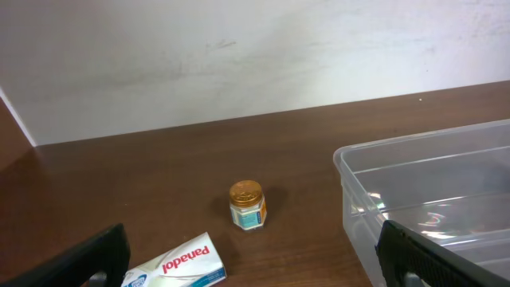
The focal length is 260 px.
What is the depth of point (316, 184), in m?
0.382
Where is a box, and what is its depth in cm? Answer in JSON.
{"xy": [188, 266], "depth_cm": 25.9}
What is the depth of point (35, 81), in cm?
58.9
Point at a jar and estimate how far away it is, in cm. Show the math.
Pixel: (249, 211)
Edge pixels: (243, 181), (251, 229)
Span in the image = √((251 − 243)² + (229 − 181)²) = 49 px
True span ≈ 6.0 cm
Distance from the camera = focal length × true span ÷ span in the image = 260 × 6.0 ÷ 49 = 31.8 cm
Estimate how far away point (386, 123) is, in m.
0.515
